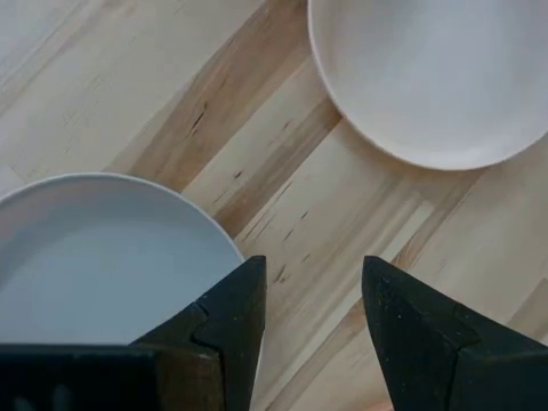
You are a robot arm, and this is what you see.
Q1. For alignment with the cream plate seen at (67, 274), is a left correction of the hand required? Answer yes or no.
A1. Yes

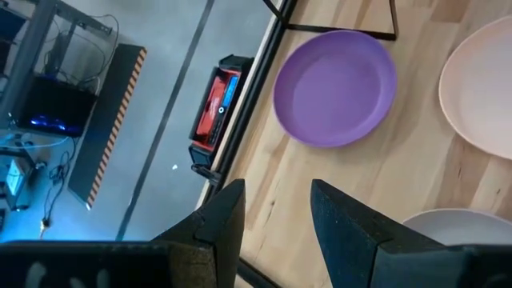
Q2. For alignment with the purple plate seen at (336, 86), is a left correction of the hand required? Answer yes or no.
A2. No

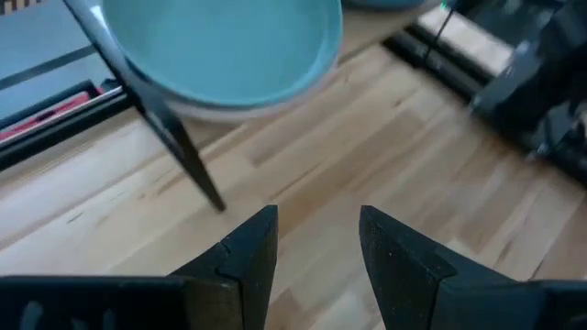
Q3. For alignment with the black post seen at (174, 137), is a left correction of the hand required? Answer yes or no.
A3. Yes

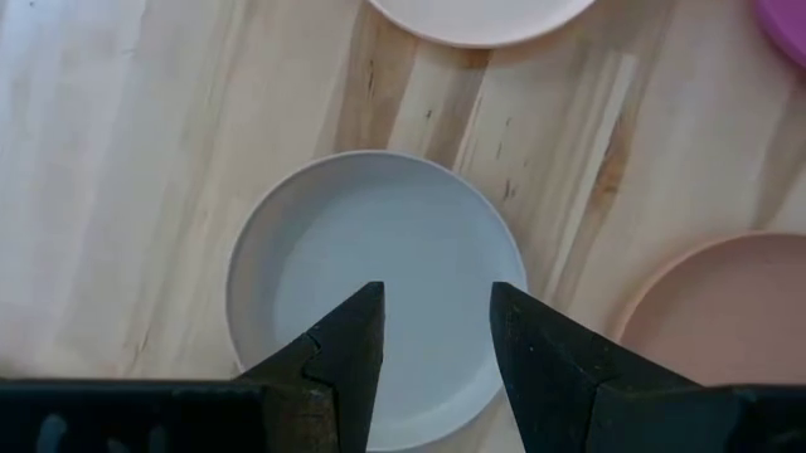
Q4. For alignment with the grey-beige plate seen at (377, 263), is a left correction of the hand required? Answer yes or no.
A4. Yes

